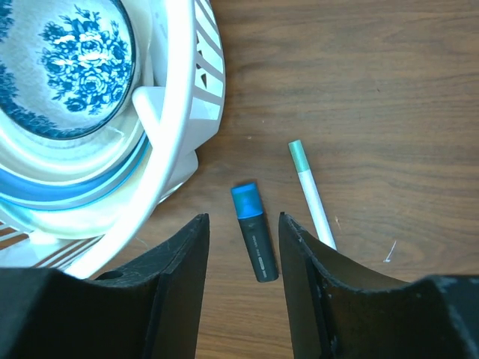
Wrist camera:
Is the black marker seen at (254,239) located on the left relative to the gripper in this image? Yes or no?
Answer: no
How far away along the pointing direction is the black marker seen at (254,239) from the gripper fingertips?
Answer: 6.7 centimeters
